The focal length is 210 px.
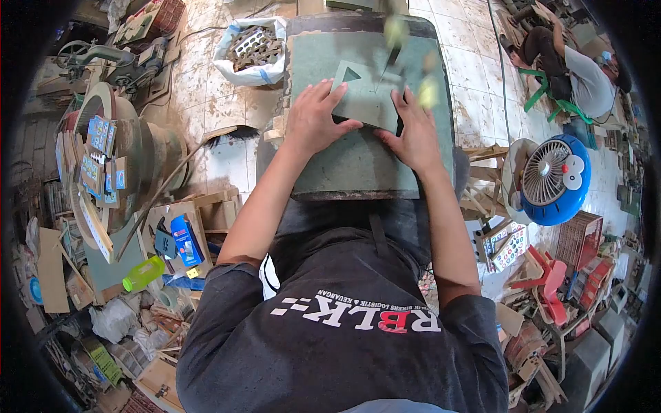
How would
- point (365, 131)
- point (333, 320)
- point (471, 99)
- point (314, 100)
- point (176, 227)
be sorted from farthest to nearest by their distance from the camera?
point (471, 99), point (176, 227), point (365, 131), point (314, 100), point (333, 320)

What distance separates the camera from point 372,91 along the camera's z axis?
0.356m

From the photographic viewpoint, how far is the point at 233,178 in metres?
1.106

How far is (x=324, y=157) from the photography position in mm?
409

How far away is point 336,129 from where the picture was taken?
0.362 metres

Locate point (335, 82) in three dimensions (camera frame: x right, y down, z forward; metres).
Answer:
(0.003, -0.246, 0.358)

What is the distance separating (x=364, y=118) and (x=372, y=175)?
0.373 ft

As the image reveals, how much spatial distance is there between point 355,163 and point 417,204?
191mm

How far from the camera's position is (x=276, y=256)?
0.499m

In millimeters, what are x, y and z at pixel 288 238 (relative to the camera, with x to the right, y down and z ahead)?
(-108, 67, 491)

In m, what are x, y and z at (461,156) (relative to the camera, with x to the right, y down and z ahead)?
(0.343, -0.145, 0.483)

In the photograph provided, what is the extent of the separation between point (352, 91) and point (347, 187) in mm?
188

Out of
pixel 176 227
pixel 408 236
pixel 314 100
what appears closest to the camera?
pixel 314 100

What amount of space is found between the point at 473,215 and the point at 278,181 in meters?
1.055

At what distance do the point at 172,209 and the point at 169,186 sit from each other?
0.597 meters

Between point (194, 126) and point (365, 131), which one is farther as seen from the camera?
point (194, 126)

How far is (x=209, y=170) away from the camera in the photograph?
3.615 feet

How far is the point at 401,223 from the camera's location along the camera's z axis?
1.570 ft

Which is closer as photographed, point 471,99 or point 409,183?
point 409,183

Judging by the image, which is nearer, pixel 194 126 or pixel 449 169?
pixel 449 169

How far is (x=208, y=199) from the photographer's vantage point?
2.812 feet

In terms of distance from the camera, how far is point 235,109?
3.342 ft

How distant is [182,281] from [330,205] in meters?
0.730
